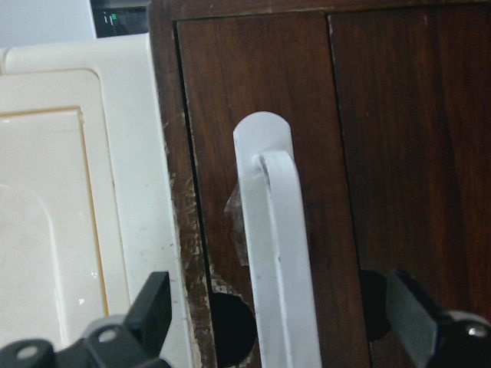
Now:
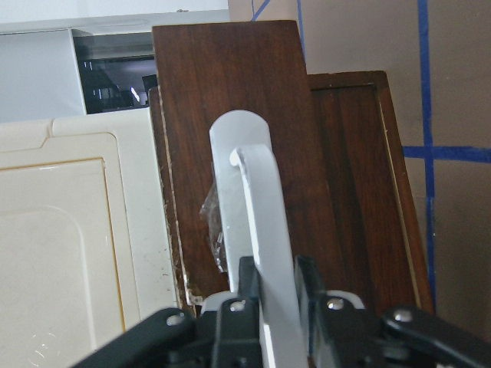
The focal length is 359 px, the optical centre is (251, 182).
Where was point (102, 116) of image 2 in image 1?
[80, 44]
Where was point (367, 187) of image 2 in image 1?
[471, 160]
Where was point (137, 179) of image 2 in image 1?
[131, 140]
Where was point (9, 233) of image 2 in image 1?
out of view
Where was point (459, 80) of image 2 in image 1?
out of view
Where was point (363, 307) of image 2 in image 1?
on the gripper
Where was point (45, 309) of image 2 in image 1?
[3, 323]
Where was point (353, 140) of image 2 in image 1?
[454, 88]
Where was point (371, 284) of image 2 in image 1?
[468, 302]
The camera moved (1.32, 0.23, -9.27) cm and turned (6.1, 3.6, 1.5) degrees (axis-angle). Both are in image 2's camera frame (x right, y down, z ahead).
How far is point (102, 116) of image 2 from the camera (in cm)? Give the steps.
Match in image 1: (80, 44)
Lens distortion: small
With the camera's turn undone = (80, 44) rotated by (-6.1, -3.6, -1.5) degrees = (55, 87)
Parallax in x = 55 − 102 = -47 px
Pixels from centre = 55 − 251 = -196 px
Depth = (focal length × move right − pixels from centre × move ahead) / parallax = (359 × 1.32 − (-196) × (-9.27)) / (-47) = (473.88 − 1816.92) / (-47) = -1343.04 / (-47) = 28.6 cm
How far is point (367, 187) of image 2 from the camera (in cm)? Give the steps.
Match in image 1: (471, 160)
Lens distortion: small
With the camera's turn undone = (471, 160) rotated by (-6.1, -3.6, -1.5) degrees = (441, 193)
Parallax in x = 441 − 367 = 74 px
Pixels from centre = 441 − 251 = 190 px
Depth = (focal length × move right − pixels from centre × move ahead) / parallax = (359 × 1.32 − 190 × (-9.27)) / 74 = (473.88 − (-1761.3)) / 74 = 2235.18 / 74 = 30.2 cm
